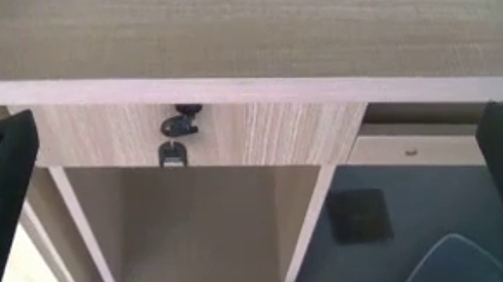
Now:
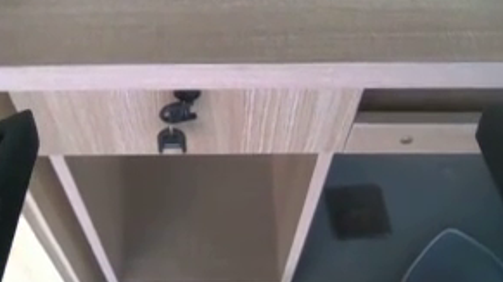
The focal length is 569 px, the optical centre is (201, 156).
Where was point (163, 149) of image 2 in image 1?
[164, 162]
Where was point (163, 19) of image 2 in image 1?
[164, 32]
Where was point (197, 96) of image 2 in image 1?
[199, 109]
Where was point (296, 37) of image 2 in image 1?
[301, 50]
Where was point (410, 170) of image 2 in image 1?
[413, 174]
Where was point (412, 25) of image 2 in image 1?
[419, 37]
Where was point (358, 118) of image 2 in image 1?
[362, 130]
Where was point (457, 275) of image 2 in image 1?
[460, 281]
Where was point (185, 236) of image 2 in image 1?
[186, 242]
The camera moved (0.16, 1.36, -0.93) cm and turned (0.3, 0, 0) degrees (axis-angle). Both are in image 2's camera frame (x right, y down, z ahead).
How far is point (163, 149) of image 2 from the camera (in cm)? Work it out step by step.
Same point in image 1: (164, 162)
Lens distortion: small
With the camera's turn undone = (164, 162) rotated by (-0.3, 0, 0) degrees = (164, 165)
Parallax in y = 165 - 149 = 16 px
Pixels from centre = 165 - 156 = 9 px
Depth = (focal length × move down - pixels from centre × move ahead) / parallax = (569 × 1.36 - 9 × (-0.93)) / 16 = (773.84 - (-8.37)) / 16 = 782.21 / 16 = 48.9 cm
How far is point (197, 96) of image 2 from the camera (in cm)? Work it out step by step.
Same point in image 1: (199, 109)
Lens distortion: small
With the camera's turn undone = (199, 109) rotated by (-0.3, 0, 0) degrees = (199, 112)
Parallax in y = 112 - 96 = 16 px
Pixels from centre = 112 - 156 = -44 px
Depth = (focal length × move down - pixels from centre × move ahead) / parallax = (569 × 1.36 - (-44) × (-0.93)) / 16 = (773.84 - 40.92) / 16 = 732.92 / 16 = 45.8 cm
